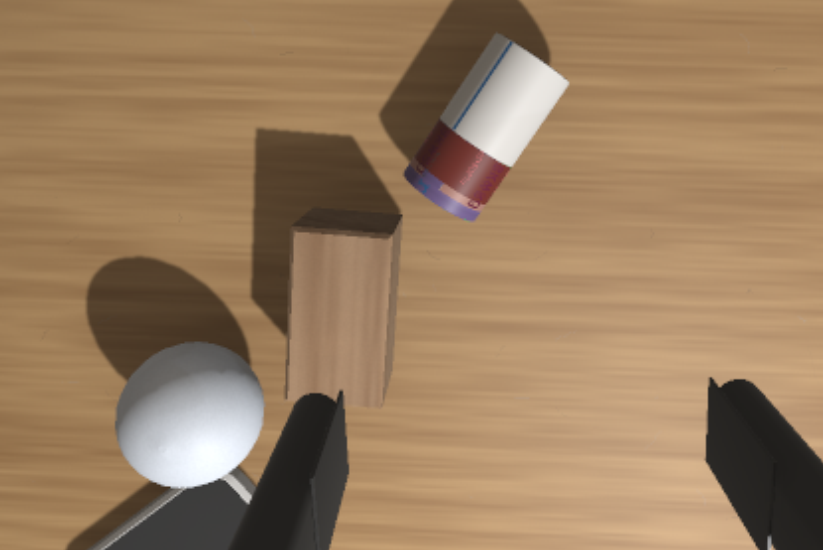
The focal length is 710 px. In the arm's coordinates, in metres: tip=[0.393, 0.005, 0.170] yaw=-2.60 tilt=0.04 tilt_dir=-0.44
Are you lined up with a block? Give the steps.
Block: at (342, 304)
Spot straight below the gripper: (503, 267)
Error right in the image ~ -0.047 m
Error up in the image ~ -0.001 m
Image right, in the arm's axes = (cos(yaw), sin(yaw)) = (cos(-2.60), sin(-2.60)) = (-0.857, -0.516)
Image up, in the arm's axes = (-sin(yaw), cos(yaw)) = (0.516, -0.857)
Move = error right * image right + error up * image up = -0.047 * (-0.857, -0.516) + (-0.001) * (0.516, -0.857) = (0.040, 0.025) m
Goal = tip + move = (0.393, 0.005) + (0.040, 0.025) = (0.433, 0.030) m
Distance to move = sqrt(0.040**2 + 0.025**2) = 0.047 m
Lined up (within 0.02 m)? 0.047 >= 0.02, so no
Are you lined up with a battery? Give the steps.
Battery: at (484, 128)
Spot straight below the gripper: (503, 267)
Error right in the image ~ -0.004 m
Error up in the image ~ 0.047 m
Image right, in the arm's axes = (cos(yaw), sin(yaw)) = (cos(-2.60), sin(-2.60)) = (-0.857, -0.516)
Image up, in the arm's axes = (-sin(yaw), cos(yaw)) = (0.516, -0.857)
Move = error right * image right + error up * image up = -0.004 * (-0.857, -0.516) + 0.047 * (0.516, -0.857) = (0.028, -0.038) m
Goal = tip + move = (0.393, 0.005) + (0.028, -0.038) = (0.421, -0.033) m
Distance to move = sqrt(0.028**2 + (-0.038)**2) = 0.047 m
Lined up (within 0.02 m)? 0.047 >= 0.02, so no
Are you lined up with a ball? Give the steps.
Ball: at (189, 415)
Spot straight below the gripper: (503, 267)
Error right in the image ~ -0.090 m
Error up in the image ~ -0.030 m
Image right, in the arm's axes = (cos(yaw), sin(yaw)) = (cos(-2.60), sin(-2.60)) = (-0.857, -0.516)
Image up, in the arm's axes = (-sin(yaw), cos(yaw)) = (0.516, -0.857)
Move = error right * image right + error up * image up = -0.090 * (-0.857, -0.516) + (-0.030) * (0.516, -0.857) = (0.062, 0.072) m
Goal = tip + move = (0.393, 0.005) + (0.062, 0.072) = (0.455, 0.077) m
Distance to move = sqrt(0.062**2 + 0.072**2) = 0.095 m
Lined up (within 0.02 m)? 0.095 >= 0.02, so no
